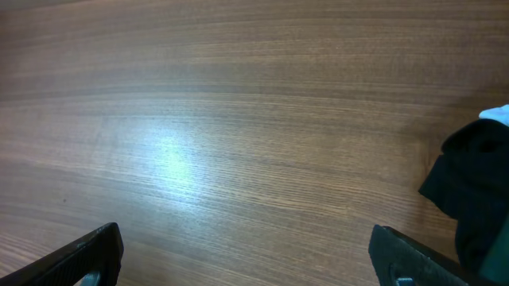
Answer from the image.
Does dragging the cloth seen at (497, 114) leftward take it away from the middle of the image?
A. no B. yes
A.
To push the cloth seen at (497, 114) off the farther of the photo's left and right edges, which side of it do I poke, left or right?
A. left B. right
B.
